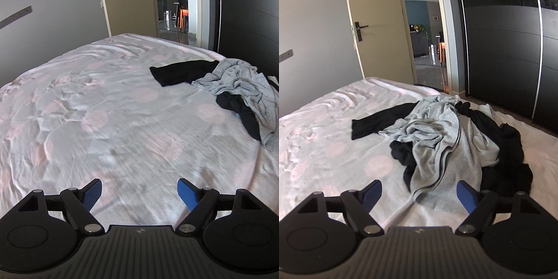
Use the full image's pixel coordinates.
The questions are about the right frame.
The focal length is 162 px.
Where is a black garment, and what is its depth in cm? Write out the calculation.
Position in the image: (376, 124)
Opposite edges: (351, 130), (411, 111)
Size in pixels = √((411 - 351)² + (130 - 111)²) = 63 px
Actual size ≈ 21.1 cm
Distance = focal length × actual size / size in pixels = 162 × 21.1 / 63 = 54.3 cm
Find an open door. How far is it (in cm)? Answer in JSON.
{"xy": [380, 43], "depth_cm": 164.9}
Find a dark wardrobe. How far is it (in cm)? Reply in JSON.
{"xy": [530, 64], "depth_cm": 93.5}
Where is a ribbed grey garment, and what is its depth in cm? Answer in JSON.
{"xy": [444, 154], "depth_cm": 29.2}
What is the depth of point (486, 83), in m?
1.42
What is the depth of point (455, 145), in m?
0.32
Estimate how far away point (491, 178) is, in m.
0.26
